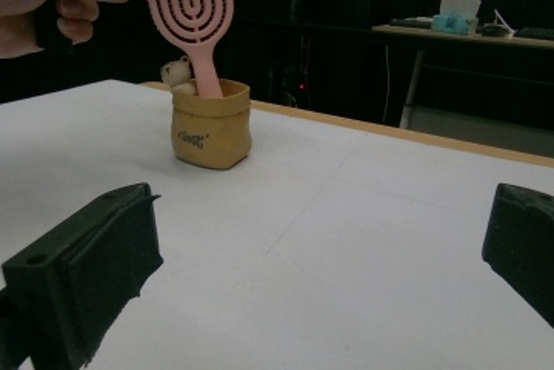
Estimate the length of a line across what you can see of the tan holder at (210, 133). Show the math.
Actual span ≈ 7.5 cm
Opposite edges: (173, 124), (248, 124)
Apparent span = 248 - 173 = 75 px
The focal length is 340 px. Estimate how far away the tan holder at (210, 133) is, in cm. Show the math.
Depth = focal length * actual span / apparent span = 340 * 7.5 / 75 = 34.0 cm
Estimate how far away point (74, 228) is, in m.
0.06
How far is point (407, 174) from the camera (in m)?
0.35
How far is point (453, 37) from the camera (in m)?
1.01
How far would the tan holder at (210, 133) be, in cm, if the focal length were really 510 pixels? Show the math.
Depth = focal length * actual span / apparent span = 510 * 7.5 / 75 = 51.0 cm
